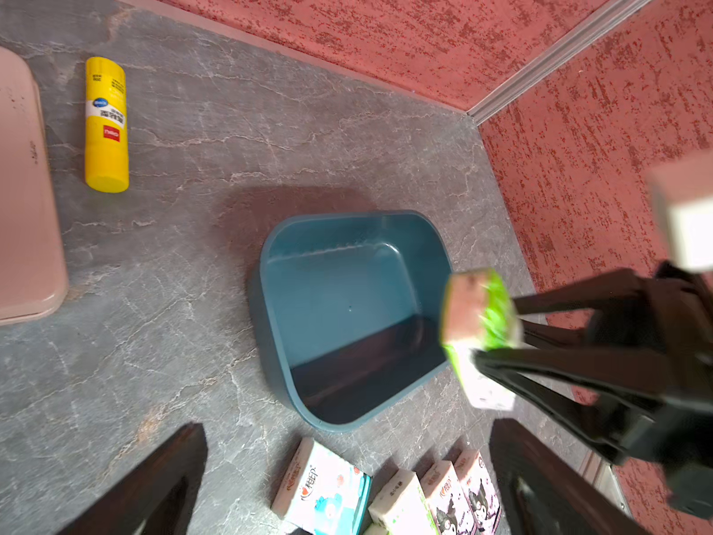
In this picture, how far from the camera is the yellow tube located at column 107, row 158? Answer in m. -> Its depth is about 0.215 metres.
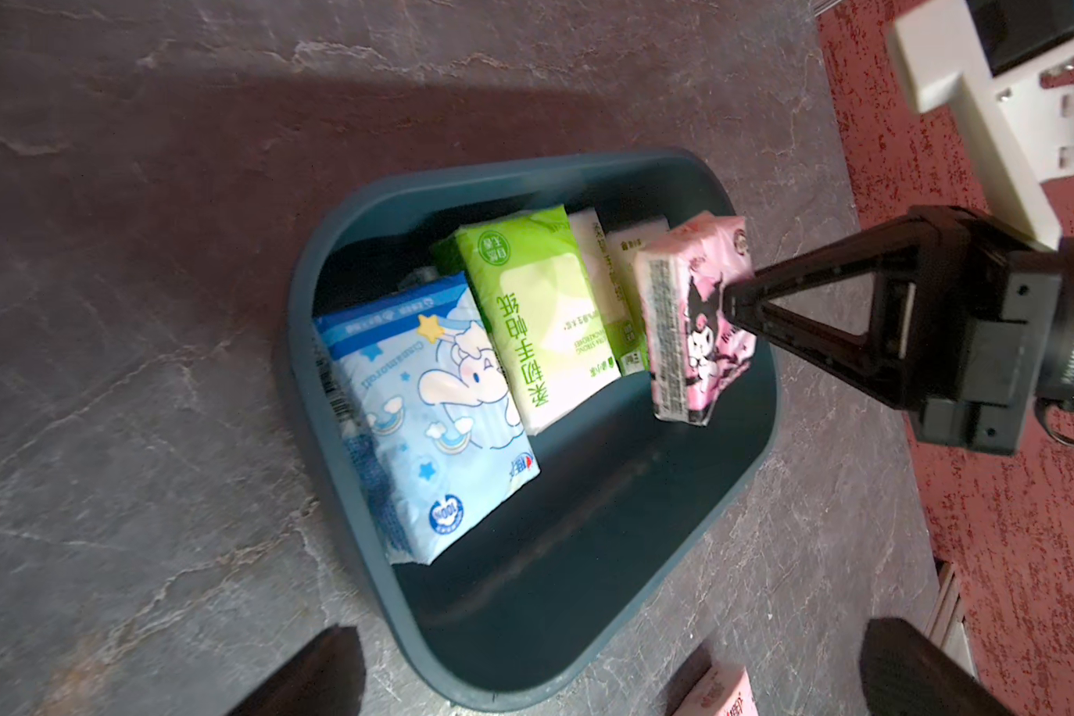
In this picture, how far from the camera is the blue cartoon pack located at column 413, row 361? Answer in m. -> Its depth is about 0.159 metres.
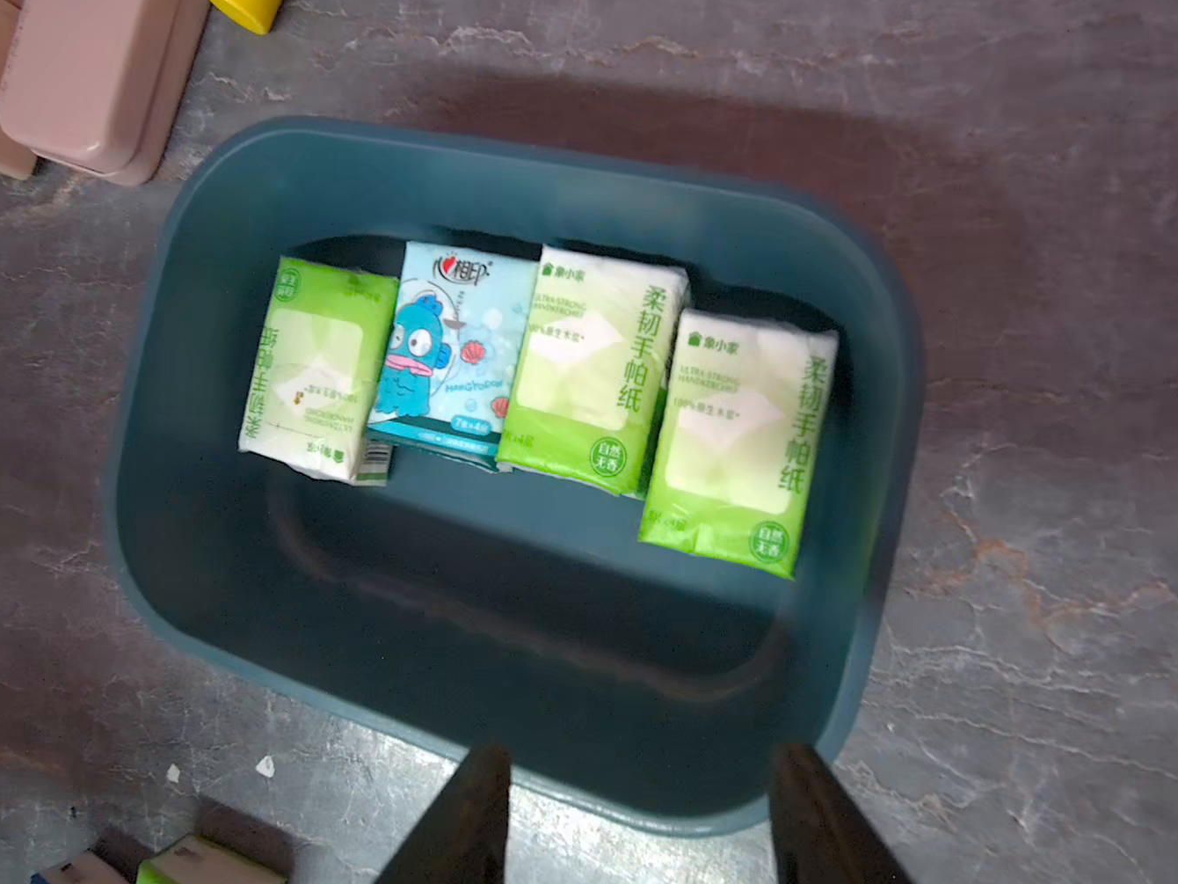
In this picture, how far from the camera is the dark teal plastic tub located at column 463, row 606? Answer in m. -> Its depth is about 0.234 metres.
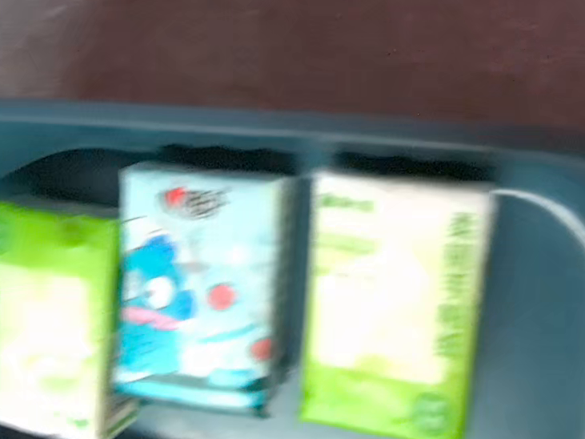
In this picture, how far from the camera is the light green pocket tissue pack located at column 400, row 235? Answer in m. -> Its depth is about 0.158 metres.
